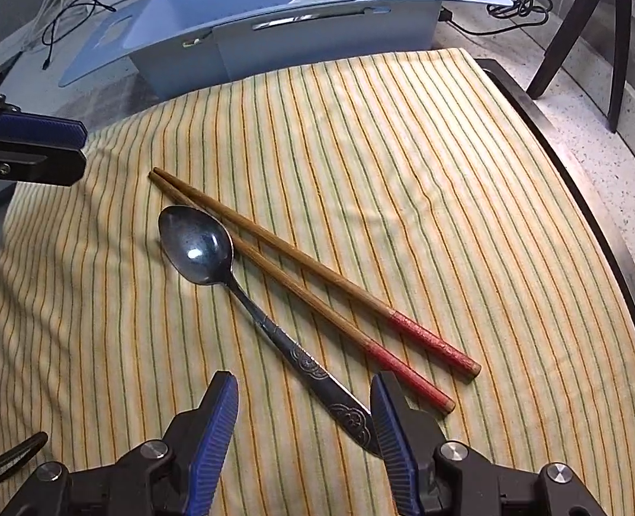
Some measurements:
### Is the surface at (197, 390) less than 7 centimetres from the camera?
[a] No
[b] Yes
[a] No

### I'd like the distance from the camera to the surface at (346, 53).
[a] 16.6 centimetres
[b] 10.5 centimetres
[c] 26.1 centimetres
[c] 26.1 centimetres

### State how much farther from the camera the surface at (118, 236) is than the surface at (577, 460).
[a] 3.9 centimetres
[b] 7.6 centimetres
[b] 7.6 centimetres

### The surface at (53, 132) is how far from the surface at (178, 398)?
[a] 13.5 centimetres
[b] 6.6 centimetres
[c] 3.2 centimetres
[a] 13.5 centimetres

